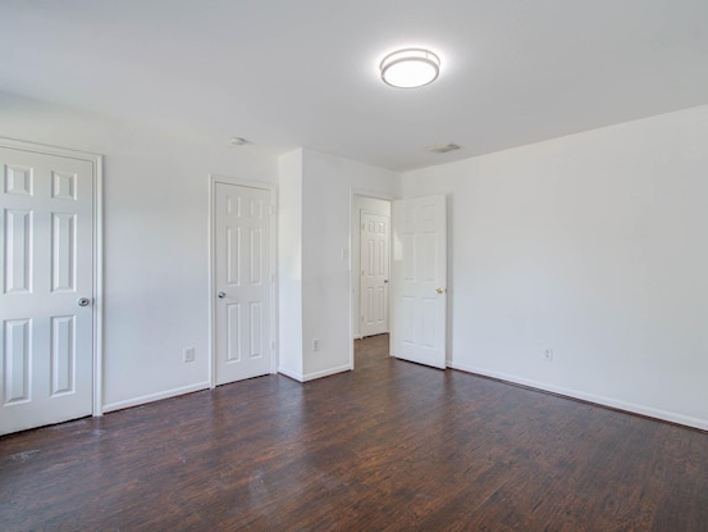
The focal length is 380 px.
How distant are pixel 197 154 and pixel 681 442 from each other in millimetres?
4647

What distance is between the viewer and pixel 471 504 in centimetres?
202

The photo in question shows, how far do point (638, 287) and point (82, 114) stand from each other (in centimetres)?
478

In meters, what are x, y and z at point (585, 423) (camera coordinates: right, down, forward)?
(1.85, 1.26, 2.97)

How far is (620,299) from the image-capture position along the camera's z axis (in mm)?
3217

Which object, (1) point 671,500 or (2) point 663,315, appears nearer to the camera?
(1) point 671,500

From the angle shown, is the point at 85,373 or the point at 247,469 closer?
the point at 247,469

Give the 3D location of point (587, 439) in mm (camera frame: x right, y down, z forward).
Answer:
(1710, 1265, 2728)

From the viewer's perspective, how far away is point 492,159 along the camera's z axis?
4.09 m

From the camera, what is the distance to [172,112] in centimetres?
309

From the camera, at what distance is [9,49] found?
219cm

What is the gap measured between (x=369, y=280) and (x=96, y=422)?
159 inches

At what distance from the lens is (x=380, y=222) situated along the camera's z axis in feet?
20.9

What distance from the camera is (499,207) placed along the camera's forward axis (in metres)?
4.05

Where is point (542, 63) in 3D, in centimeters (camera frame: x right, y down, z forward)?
(113, -121, 223)

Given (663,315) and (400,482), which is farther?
(663,315)

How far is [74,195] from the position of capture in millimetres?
3062

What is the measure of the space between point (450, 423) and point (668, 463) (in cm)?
141

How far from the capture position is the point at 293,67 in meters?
2.34

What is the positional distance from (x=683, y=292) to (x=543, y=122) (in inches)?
69.0

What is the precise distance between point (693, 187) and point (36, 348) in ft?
17.0
